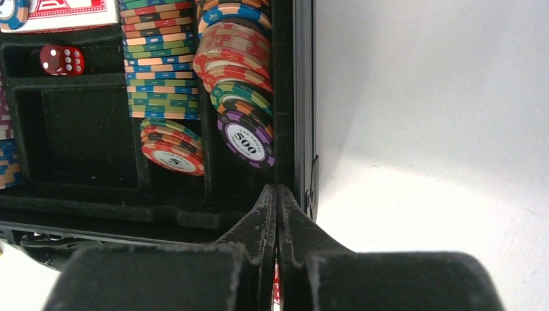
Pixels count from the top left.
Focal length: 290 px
### Please compare the spot at (227, 240) and the spot at (457, 27) and say which is nearer to the camera.
The spot at (227, 240) is closer.

### Which one is deeper in the image, the spot at (228, 177) or the spot at (29, 162)?
The more distant is the spot at (29, 162).

### Tell me the distance from the camera to the spot at (311, 183). [cm]
Looks like 16 cm.

### For this image, determine the depth of the spot at (182, 39). [cm]
Depth: 15 cm.

